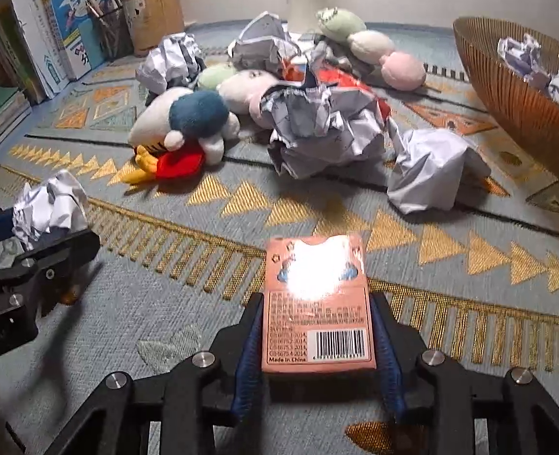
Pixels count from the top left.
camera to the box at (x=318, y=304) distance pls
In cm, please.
11 cm
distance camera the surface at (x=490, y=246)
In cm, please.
13 cm
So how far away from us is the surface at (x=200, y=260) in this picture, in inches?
6 in
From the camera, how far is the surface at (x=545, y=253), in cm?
12 cm
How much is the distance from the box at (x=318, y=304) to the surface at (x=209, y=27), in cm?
49 cm
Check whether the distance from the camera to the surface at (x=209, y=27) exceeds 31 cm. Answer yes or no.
yes
